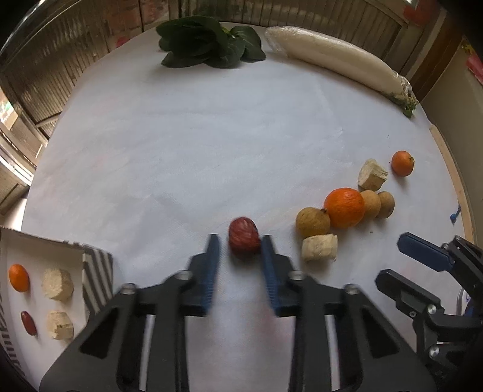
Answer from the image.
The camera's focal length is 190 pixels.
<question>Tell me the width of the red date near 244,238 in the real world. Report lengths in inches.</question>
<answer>0.8 inches</answer>
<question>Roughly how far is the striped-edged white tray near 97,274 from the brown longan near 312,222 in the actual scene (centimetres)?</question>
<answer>15.1 centimetres</answer>
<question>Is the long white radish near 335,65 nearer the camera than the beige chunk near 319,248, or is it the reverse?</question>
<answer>the beige chunk</answer>
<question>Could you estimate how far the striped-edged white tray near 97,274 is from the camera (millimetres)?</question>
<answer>89 millimetres</answer>
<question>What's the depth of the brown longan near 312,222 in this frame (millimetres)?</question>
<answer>119 millimetres</answer>
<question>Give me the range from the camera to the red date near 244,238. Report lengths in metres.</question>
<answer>0.113 metres</answer>
